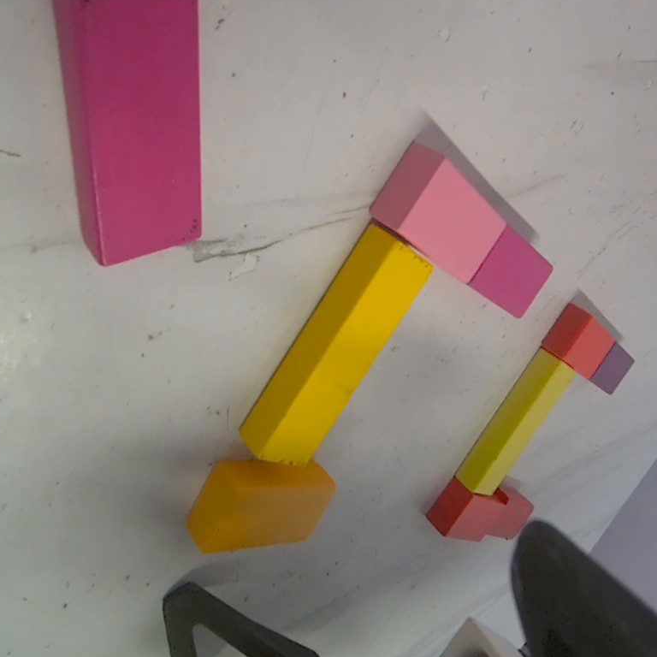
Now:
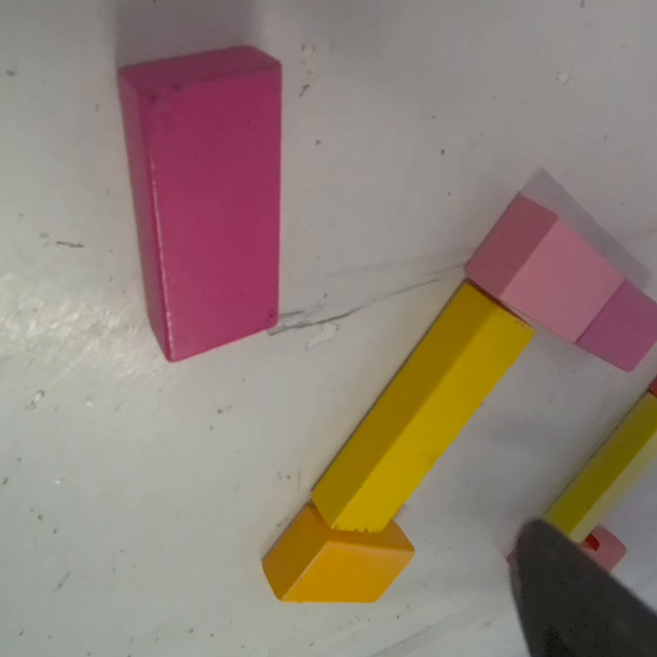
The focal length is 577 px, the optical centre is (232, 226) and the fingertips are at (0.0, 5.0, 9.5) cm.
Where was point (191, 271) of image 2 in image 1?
[121, 180]
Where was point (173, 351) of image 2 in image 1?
[104, 255]
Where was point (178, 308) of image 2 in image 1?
[108, 214]
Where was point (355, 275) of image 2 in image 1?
[272, 207]
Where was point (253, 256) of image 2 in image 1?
[177, 166]
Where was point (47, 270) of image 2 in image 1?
out of view
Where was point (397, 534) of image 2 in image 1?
[319, 471]
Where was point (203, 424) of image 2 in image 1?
[135, 350]
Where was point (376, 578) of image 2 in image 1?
[303, 519]
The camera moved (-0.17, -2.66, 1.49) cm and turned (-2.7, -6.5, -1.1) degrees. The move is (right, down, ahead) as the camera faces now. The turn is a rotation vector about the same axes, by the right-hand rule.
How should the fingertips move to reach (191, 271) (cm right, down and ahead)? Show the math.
Match in image 1: (121, 180)
Lens distortion: small
Corrected for the turn = (121, 180) rotated by (2.7, 6.5, 1.1) degrees = (188, 152)
Disparity in y = 152 − 271 = -119 px
Pixels from centre = 152 − 226 = -74 px
Depth = (focal length × move down − pixels from centre × move ahead) ÷ disparity = (577 × (-2.66) − (-74) × 1.49) ÷ (-119) = (-1534.82 − (-110.26)) ÷ (-119) = -1424.56 ÷ (-119) = 12.0 cm
Right of the camera = (x − centre x) × depth ÷ focal length = (191 − 232) × 12.0 ÷ 577 = -0.9 cm
Down from the camera = (y − centre y) × depth ÷ focal length = (271 − 226) × 12.0 ÷ 577 = 0.9 cm
From the fingertips = (right, down, depth) − fingertips = (-0.9, 0.9, 12.0) − (0.0, 5.0, 9.5) = (-0.9, -4.1, 2.5) cm
Would closing now pinch that exact spot? no
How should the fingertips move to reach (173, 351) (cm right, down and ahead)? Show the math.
Match in image 1: (104, 255)
Lens distortion: small
Corrected for the turn = (104, 255) rotated by (2.7, 6.5, 1.1) degrees = (171, 226)
Disparity in y = 226 − 351 = -125 px
Pixels from centre = 226 − 226 = 0 px
Depth = (focal length × move down − pixels from centre × move ahead) ÷ disparity = (577 × (-2.66) − 0 × 1.49) ÷ (-125) = (-1534.82 − 0) ÷ (-125) = -1534.82 ÷ (-125) = 12.3 cm
Right of the camera ≈ -1.2 cm
Down from the camera ≈ 2.5 cm
From the fingertips = (right, down, depth) − fingertips = (-1.2, 2.5, 12.3) − (0.0, 5.0, 9.5) = (-1.2, -2.5, 2.8) cm
Would closing now pinch that exact spot? no
